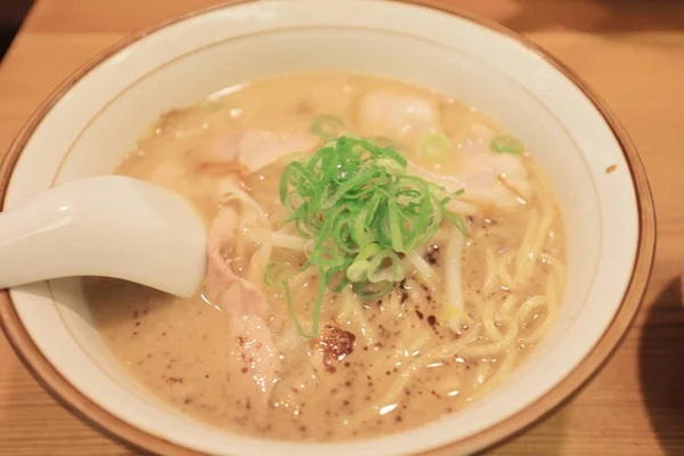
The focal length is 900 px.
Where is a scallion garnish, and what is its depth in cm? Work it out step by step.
Pixel: (358, 216)
Edges: (315, 336), (385, 147)
Size in pixels = sqrt((385 - 315)^2 + (336 - 147)^2) = 202 px
Actual size: about 6.5 cm
Depth = focal length * actual size / size in pixels = 900 * 6.5 / 202 = 29.0 cm
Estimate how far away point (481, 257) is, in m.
0.303
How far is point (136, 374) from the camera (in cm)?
27.5
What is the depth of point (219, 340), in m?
0.284
